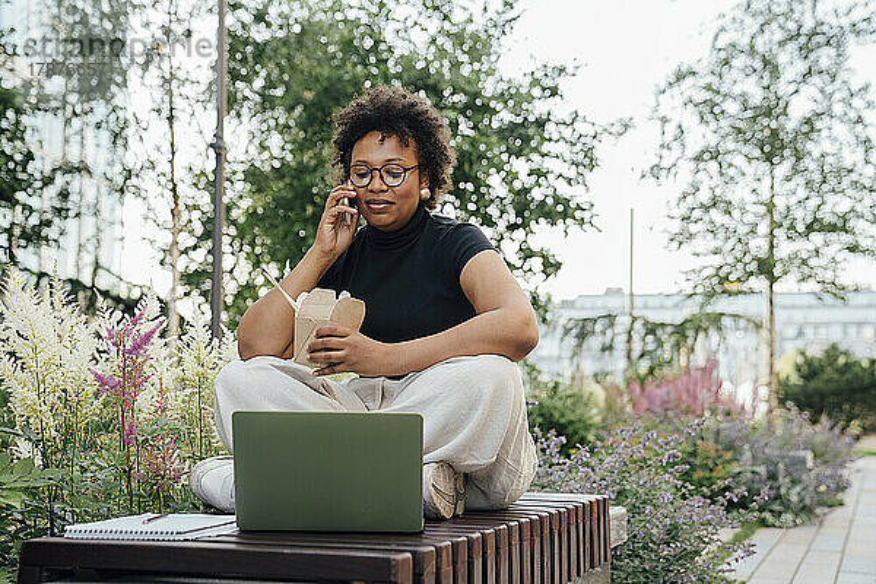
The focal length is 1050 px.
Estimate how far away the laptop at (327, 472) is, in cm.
161.3
